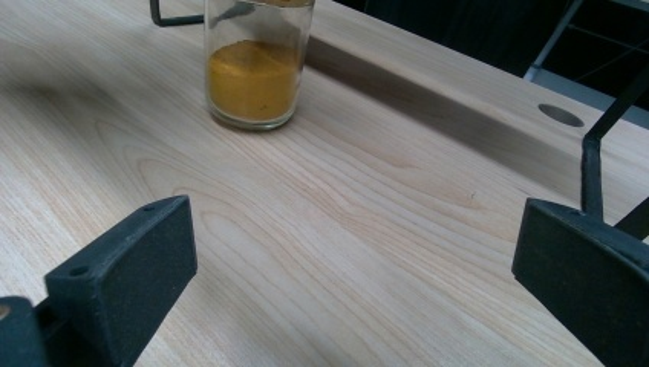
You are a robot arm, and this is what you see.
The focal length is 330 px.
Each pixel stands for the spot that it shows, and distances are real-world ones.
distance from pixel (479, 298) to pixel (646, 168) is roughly 39.6 cm
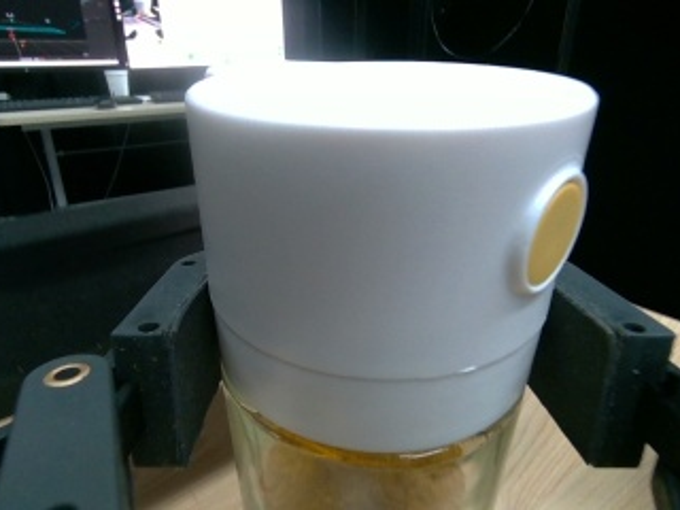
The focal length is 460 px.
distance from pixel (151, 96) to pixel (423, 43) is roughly 106.9 cm
